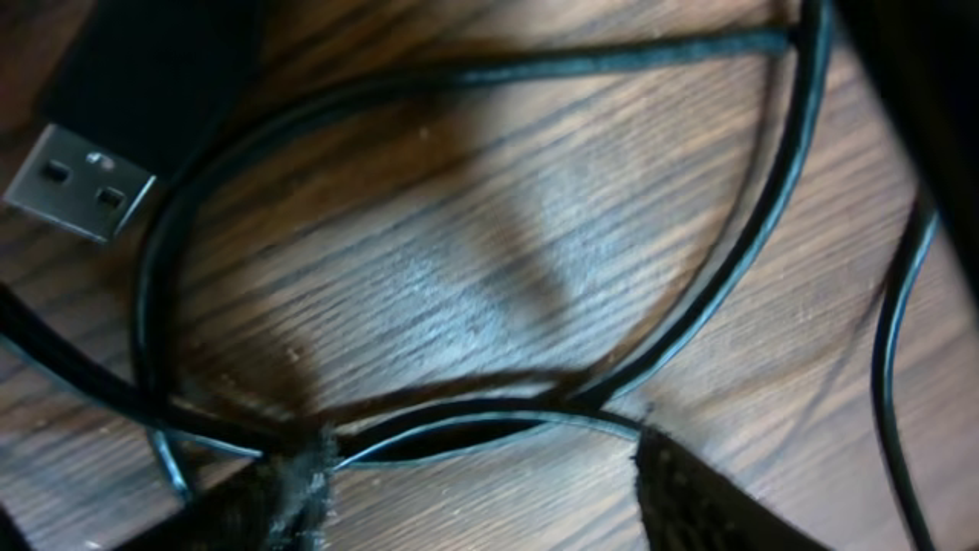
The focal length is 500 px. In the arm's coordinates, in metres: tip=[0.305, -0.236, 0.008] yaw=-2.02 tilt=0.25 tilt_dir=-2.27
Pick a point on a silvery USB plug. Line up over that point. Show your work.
Silvery USB plug: pixel (77, 175)
Spot straight below the gripper: (468, 391)
Offset right in the picture ≈ -0.052 m
Offset up in the picture ≈ 0.056 m
Picture right, in the arm's axes = (cos(yaw), sin(yaw)) = (cos(-2.02), sin(-2.02)) = (-0.434, -0.901)
Picture up, in the arm's axes = (-sin(yaw), cos(yaw)) = (0.901, -0.434)
Move = offset right × picture right + offset up × picture up = -0.052 × (-0.434, -0.901) + 0.056 × (0.901, -0.434) = (0.073, 0.023) m
Goal = tip + move = (0.305, -0.236) + (0.073, 0.023) = (0.378, -0.213) m
Distance to move = √(0.073² + 0.023²) = 0.077 m
Already lined up (within 0.02 m)? 0.077 ≥ 0.02, so no
